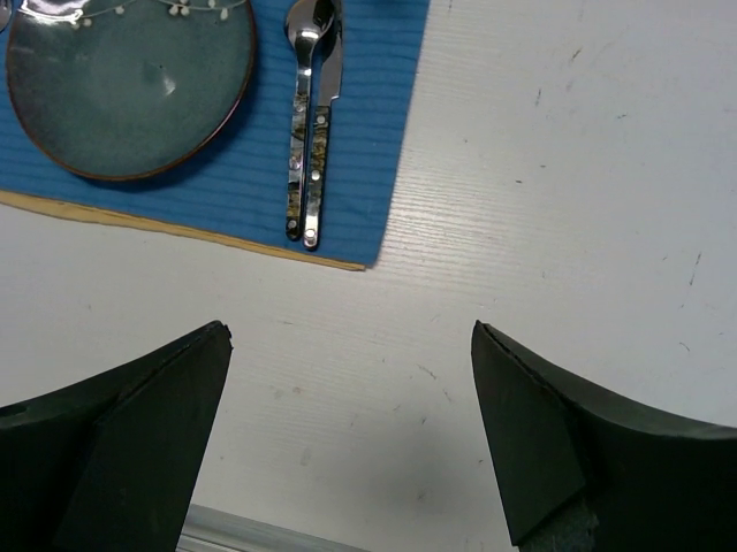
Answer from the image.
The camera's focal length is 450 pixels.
point [684, 112] distance to camera (mm): 335
point [386, 125] camera distance (mm): 352
point [365, 46] depth value (mm): 360
point [709, 301] camera distance (mm): 324
camera depth of point [650, 125] (mm): 337
